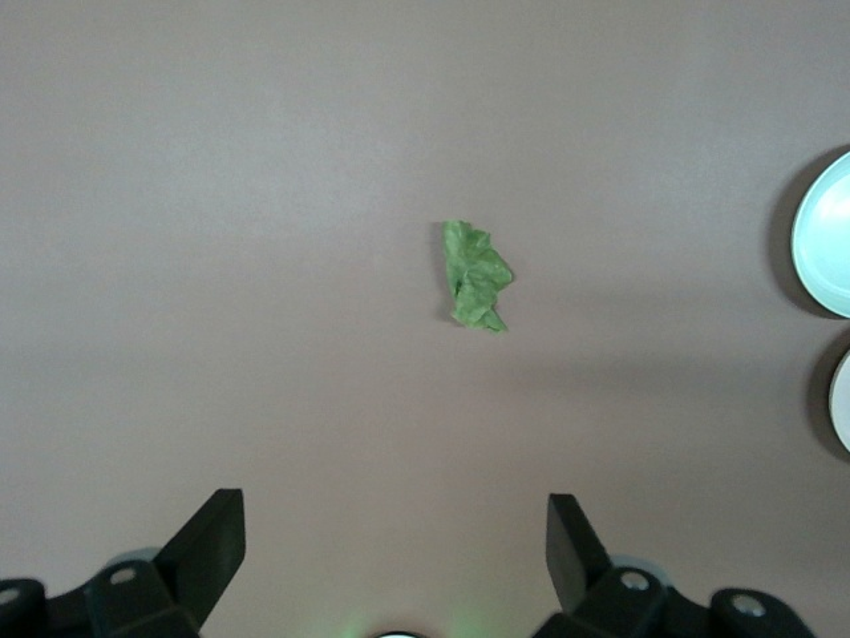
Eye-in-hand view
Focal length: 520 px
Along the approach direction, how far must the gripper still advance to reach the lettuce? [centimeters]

43.5 centimetres

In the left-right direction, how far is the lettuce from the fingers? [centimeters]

6.3 centimetres to the right

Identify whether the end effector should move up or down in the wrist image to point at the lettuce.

up

